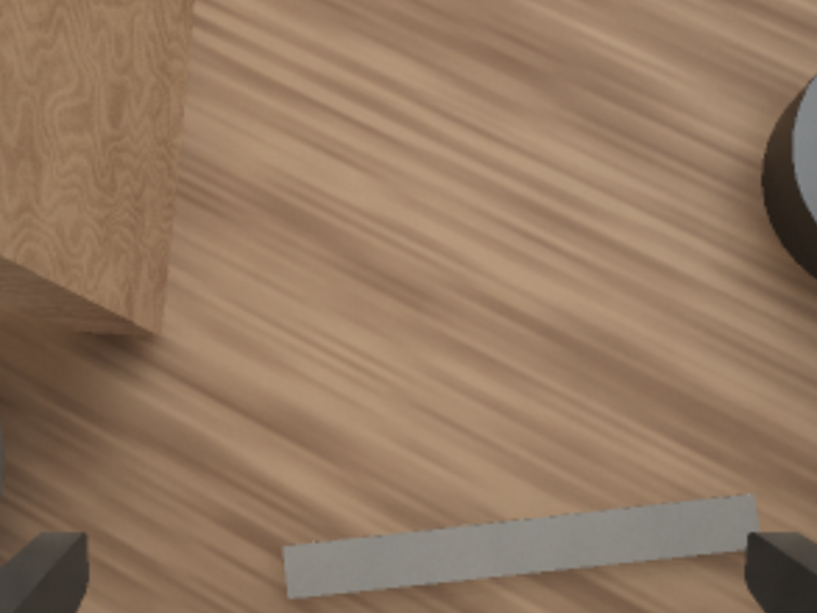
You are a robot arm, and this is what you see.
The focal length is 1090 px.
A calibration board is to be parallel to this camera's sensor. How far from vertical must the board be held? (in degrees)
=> 81
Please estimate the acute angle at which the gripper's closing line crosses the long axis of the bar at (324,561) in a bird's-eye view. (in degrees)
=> 7
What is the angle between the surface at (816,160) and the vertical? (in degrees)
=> 90
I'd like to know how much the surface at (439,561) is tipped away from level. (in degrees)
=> 0
